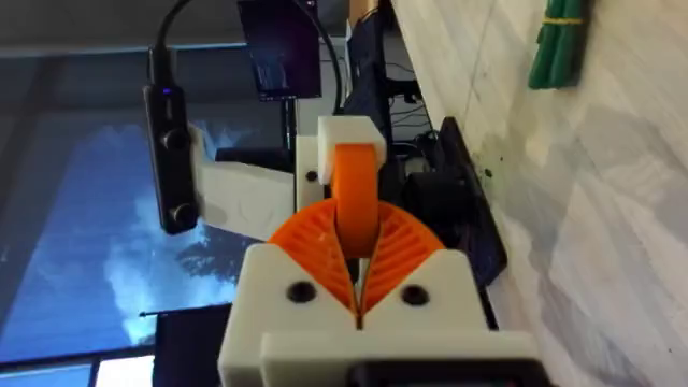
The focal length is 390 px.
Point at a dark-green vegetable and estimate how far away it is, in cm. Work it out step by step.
Location: (559, 43)
Endpoints: (537, 40), (584, 49)
Span in the image = √((584 - 537)² + (49 - 40)²) = 48 px
Physical span ≈ 3.1 cm
Depth = focal length × physical span / span in the image = 390 × 3.1 / 48 = 25.2 cm
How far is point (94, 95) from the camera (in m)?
2.675
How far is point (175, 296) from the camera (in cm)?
225.7
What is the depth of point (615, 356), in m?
0.253
